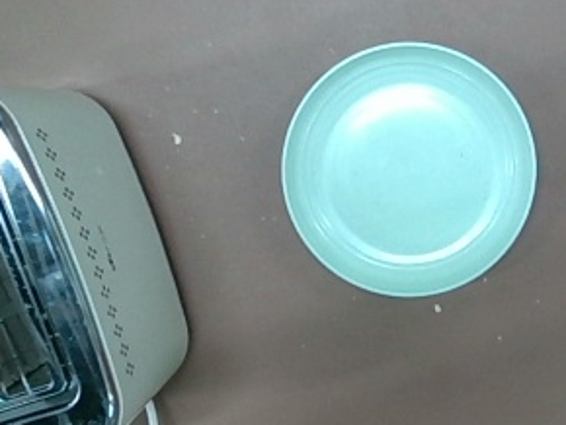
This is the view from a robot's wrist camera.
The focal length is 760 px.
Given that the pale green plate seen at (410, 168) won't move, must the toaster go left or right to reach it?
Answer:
right
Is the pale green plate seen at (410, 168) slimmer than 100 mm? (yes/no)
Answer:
no
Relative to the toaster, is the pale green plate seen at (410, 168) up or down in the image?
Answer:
up
